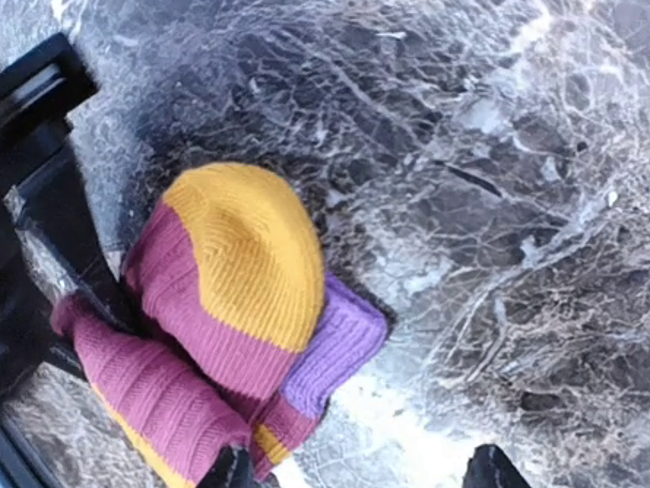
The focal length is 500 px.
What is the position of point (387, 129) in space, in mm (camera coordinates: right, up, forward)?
(19, 35, 148)

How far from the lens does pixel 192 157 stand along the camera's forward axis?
0.177m

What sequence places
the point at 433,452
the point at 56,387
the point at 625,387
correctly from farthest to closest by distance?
the point at 56,387 → the point at 433,452 → the point at 625,387

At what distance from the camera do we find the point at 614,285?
122mm

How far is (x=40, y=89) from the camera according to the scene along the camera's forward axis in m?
0.113

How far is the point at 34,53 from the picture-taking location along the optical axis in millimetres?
108

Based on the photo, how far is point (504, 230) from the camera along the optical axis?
0.134 meters

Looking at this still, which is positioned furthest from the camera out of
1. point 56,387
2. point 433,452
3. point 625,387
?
point 56,387

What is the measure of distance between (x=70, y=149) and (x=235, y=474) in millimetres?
97

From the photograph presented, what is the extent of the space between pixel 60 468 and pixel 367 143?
8.52 inches

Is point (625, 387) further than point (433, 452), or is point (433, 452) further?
point (433, 452)

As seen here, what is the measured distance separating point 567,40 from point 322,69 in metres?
0.077

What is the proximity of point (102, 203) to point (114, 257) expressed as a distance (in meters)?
0.024

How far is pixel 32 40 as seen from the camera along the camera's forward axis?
22.3 cm

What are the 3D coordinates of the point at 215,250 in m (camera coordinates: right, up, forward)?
(-0.033, -0.002, 0.147)

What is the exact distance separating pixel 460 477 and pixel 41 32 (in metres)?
0.277

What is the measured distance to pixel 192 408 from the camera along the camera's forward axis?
0.469ft

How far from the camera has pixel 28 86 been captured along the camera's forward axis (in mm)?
111

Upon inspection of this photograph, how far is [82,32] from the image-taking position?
206mm

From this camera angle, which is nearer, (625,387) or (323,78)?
(625,387)

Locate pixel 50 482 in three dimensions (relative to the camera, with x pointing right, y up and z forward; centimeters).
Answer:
(-14.9, -12.4, 21.9)

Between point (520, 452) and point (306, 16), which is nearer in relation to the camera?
point (520, 452)

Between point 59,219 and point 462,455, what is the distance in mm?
136
